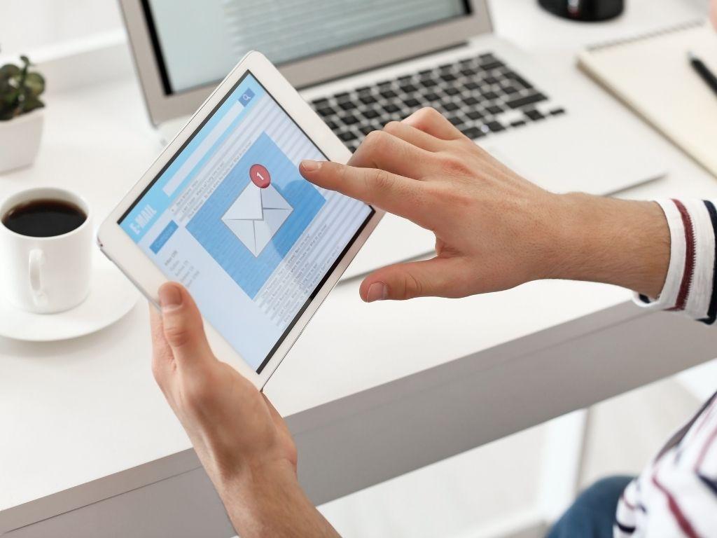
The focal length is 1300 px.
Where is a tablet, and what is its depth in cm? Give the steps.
Location: (241, 218)
Edges: (235, 367), (252, 52)
Apparent size = sqrt((252 - 235)**2 + (367 - 52)**2) = 315 px
Physical size ~ 20.4 cm
Depth = focal length * physical size / apparent size = 1300 * 20.4 / 315 = 84.2 cm
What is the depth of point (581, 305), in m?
0.955
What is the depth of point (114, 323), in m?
0.935
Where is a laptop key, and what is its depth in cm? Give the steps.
Location: (526, 100)
Edges: (506, 104), (547, 97)
Apparent size = sqrt((547 - 506)**2 + (104 - 97)**2) = 42 px
Physical size ~ 3.5 cm
Depth = focal length * physical size / apparent size = 1300 * 3.5 / 42 = 108.3 cm
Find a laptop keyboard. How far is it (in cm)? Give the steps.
Location: (446, 92)
Edges: (315, 109), (564, 109)
Apparent size = 564 - 315 = 249 px
Physical size ~ 21.3 cm
Depth = focal length * physical size / apparent size = 1300 * 21.3 / 249 = 111.2 cm
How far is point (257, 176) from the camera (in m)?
0.849
